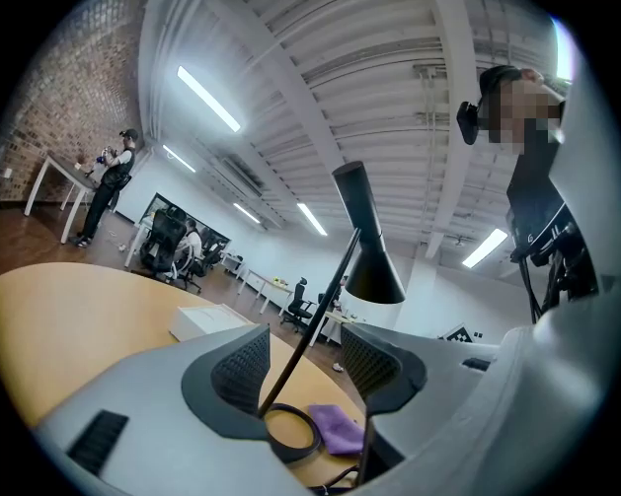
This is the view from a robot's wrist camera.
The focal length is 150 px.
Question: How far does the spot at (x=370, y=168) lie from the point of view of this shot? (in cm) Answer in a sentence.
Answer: From the lens, the spot at (x=370, y=168) is about 201.9 cm away.

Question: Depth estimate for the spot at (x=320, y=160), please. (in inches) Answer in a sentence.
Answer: Relative to the camera, the spot at (x=320, y=160) sits at a depth of 90.1 in.

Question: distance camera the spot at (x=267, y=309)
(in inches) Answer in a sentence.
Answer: From where the picture was taken, the spot at (x=267, y=309) is about 138.9 in away.

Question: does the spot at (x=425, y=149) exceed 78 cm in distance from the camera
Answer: yes

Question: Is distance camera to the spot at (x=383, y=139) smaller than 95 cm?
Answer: no

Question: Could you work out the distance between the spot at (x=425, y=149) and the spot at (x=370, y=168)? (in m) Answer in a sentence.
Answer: The vector from the spot at (x=425, y=149) to the spot at (x=370, y=168) has a length of 0.826 m.

